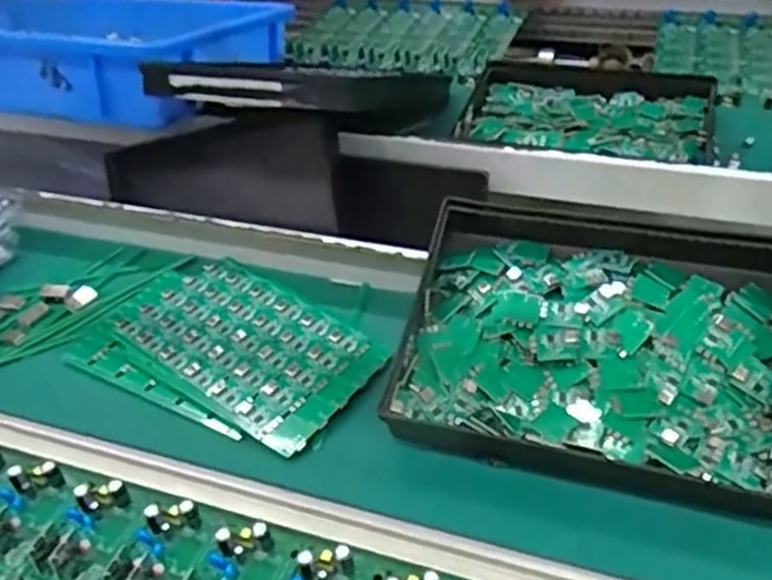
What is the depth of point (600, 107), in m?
0.699
